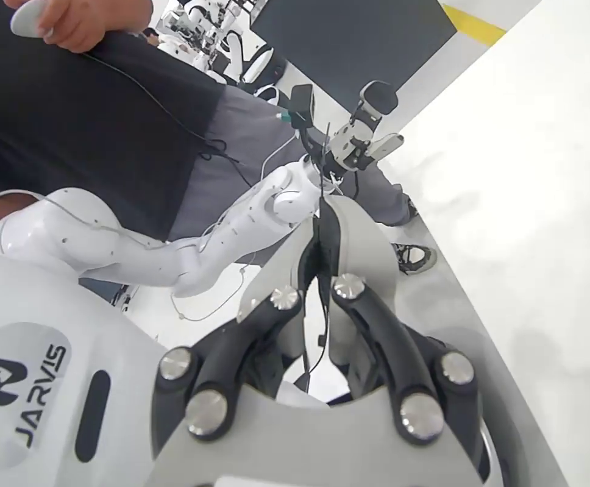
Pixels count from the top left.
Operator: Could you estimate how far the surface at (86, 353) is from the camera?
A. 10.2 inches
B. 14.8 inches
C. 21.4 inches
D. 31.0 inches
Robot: A. 10.2 inches
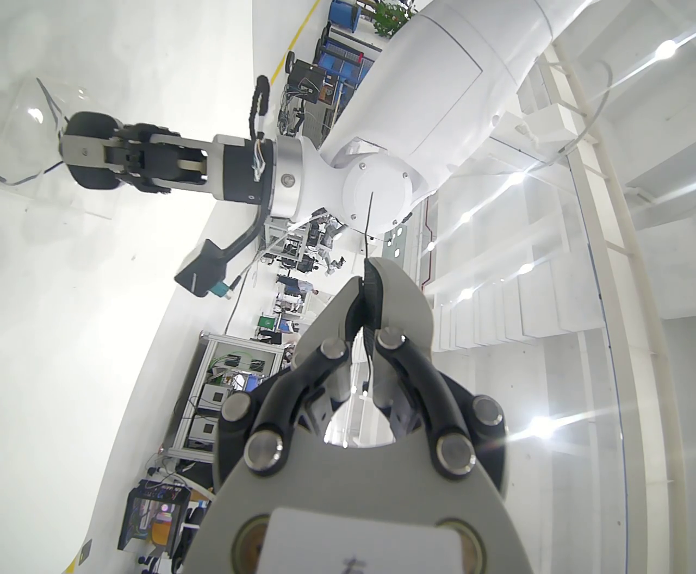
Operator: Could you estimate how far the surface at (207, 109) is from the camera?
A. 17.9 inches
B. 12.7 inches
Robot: A. 17.9 inches
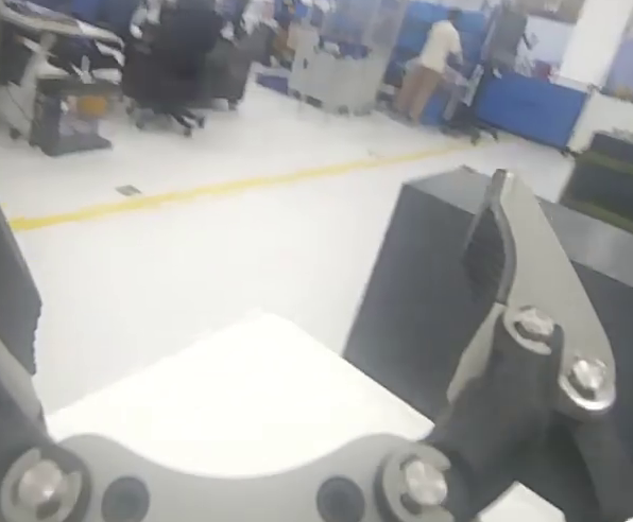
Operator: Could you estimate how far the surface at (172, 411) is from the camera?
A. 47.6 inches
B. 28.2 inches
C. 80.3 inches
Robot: B. 28.2 inches
